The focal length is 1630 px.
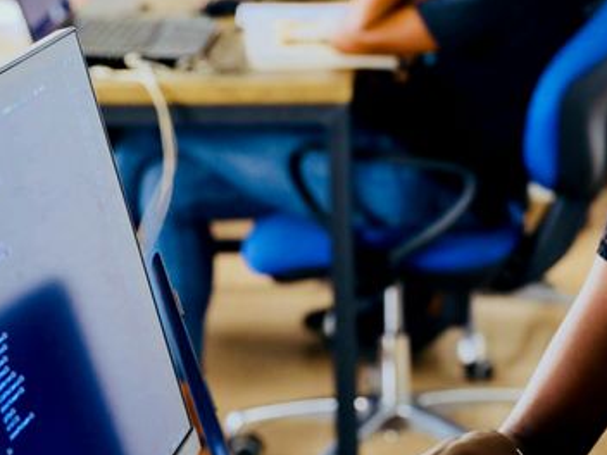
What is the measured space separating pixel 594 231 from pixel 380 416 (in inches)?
46.5

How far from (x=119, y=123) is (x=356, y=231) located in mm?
394

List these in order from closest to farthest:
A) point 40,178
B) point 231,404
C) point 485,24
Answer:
point 40,178 < point 485,24 < point 231,404

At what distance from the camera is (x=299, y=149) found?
2.47 metres

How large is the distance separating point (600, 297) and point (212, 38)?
1.49 metres

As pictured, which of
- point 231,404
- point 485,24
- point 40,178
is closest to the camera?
point 40,178

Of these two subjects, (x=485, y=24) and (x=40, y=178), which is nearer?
(x=40, y=178)

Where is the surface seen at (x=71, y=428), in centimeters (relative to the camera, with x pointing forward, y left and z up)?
(92, 13, -11)

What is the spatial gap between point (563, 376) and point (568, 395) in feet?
0.05

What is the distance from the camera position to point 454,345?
3312 millimetres

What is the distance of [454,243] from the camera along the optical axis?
2.52 meters

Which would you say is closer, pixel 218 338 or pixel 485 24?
pixel 485 24

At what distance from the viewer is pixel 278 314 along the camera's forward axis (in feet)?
11.4

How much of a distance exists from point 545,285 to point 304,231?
1.13 m

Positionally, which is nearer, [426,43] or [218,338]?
[426,43]

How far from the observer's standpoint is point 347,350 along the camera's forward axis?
252cm

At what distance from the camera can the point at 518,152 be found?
2.52 metres

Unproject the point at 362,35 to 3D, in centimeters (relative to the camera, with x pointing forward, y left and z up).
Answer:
(248, -9, 29)

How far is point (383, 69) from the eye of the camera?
2.55 meters

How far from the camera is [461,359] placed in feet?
10.4

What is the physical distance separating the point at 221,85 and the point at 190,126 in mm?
93

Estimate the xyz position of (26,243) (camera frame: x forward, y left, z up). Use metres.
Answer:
(0.90, 0.15, -0.01)

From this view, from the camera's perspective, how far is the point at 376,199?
2.52 metres
